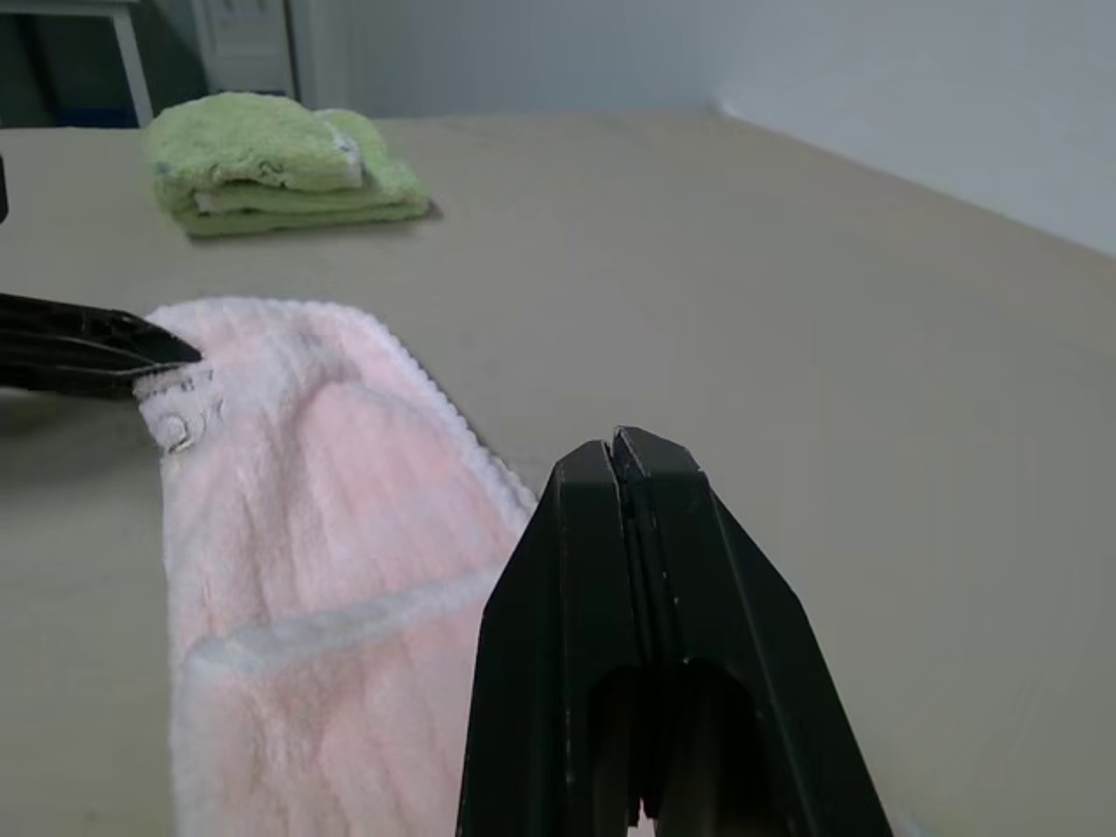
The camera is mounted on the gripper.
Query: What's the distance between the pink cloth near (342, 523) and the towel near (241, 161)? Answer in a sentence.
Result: Taking depth into account, the pink cloth near (342, 523) and the towel near (241, 161) are 11.6 in apart.
